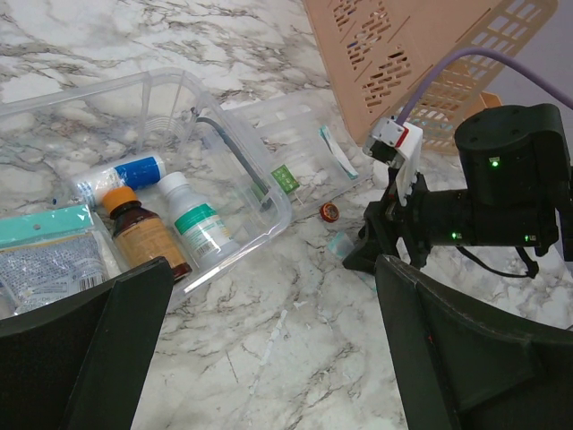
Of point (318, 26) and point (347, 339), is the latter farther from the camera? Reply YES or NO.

NO

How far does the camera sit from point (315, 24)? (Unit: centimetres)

61.6

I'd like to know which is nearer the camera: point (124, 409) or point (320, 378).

point (124, 409)

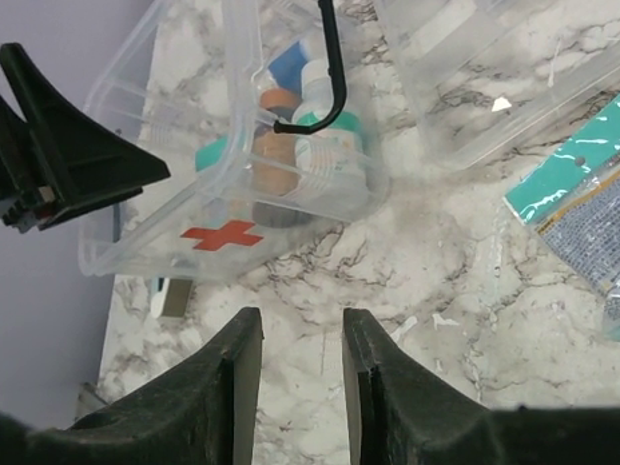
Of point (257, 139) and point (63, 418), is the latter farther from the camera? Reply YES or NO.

YES

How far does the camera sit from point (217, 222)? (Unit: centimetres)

33.6

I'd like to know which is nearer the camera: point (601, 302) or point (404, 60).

point (601, 302)

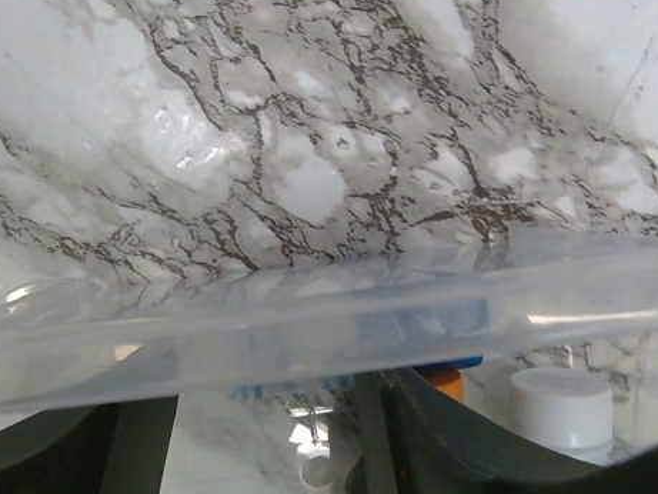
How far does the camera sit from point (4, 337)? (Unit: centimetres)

17.7

